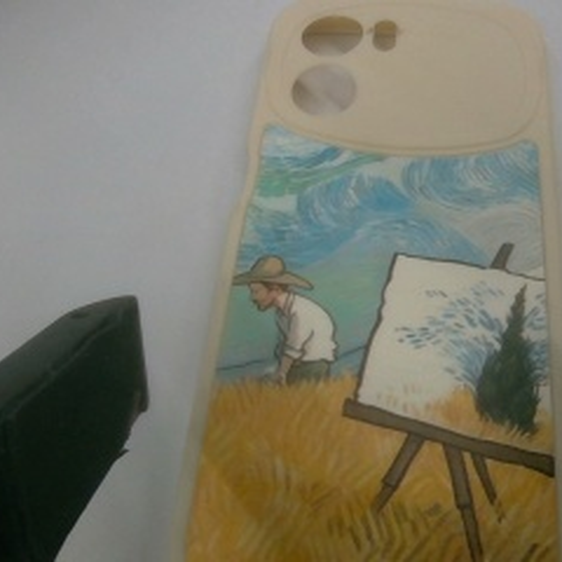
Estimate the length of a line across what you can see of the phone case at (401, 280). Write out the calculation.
Actual size ~ 8.1 cm
Edge pixels: (221, 280), (560, 280)
Size in pixels = 560 - 221 = 339 px
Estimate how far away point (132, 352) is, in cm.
7.9
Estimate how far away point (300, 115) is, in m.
0.14
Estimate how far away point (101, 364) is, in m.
0.07
